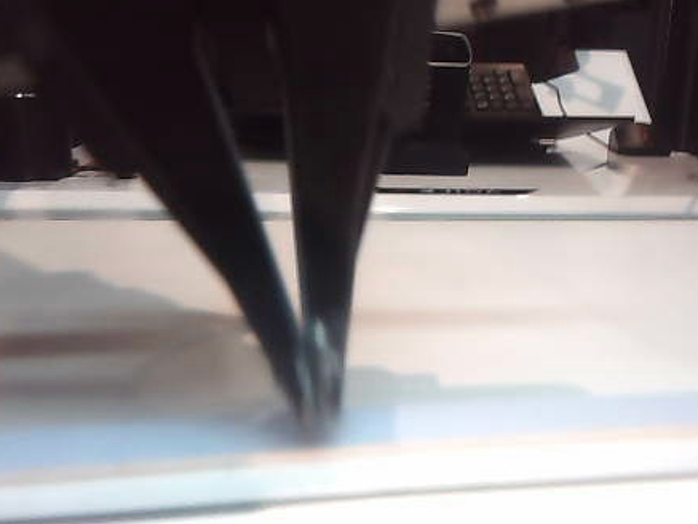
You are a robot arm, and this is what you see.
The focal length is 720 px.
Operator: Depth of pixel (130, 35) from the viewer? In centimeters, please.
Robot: From the viewpoint of this photo, pixel (130, 35) is 10.6 centimeters away.
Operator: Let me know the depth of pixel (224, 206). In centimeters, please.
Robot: Along the camera's viewing axis, pixel (224, 206) is 11.8 centimeters out.
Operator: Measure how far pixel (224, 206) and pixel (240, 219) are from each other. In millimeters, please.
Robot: From pixel (224, 206) to pixel (240, 219) it is 3 millimeters.
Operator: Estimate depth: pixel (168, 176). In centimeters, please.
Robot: The z-distance from the camera to pixel (168, 176) is 11.5 centimeters.
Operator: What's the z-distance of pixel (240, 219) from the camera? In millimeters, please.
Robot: The distance from the camera to pixel (240, 219) is 118 millimeters.
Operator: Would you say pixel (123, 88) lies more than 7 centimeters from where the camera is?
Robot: yes
